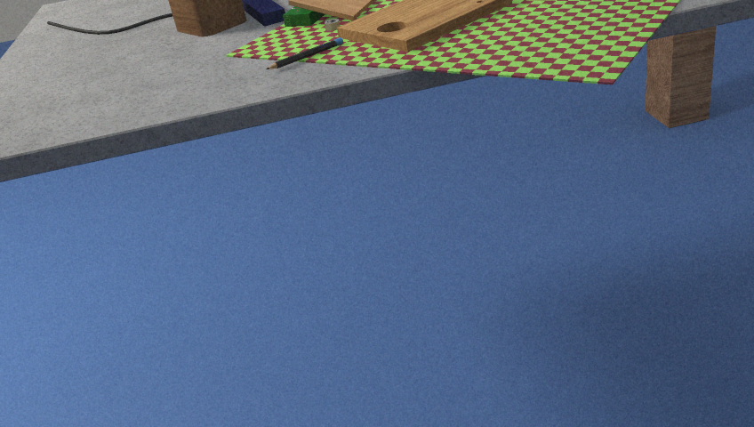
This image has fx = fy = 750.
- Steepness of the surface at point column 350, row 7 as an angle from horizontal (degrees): 16
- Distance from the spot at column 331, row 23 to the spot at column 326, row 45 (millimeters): 80
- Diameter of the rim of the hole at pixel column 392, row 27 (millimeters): 39
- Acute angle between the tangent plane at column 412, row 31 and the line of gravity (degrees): 90
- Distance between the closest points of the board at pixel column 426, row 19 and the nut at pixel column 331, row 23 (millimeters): 30
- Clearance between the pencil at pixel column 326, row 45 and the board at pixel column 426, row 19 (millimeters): 13
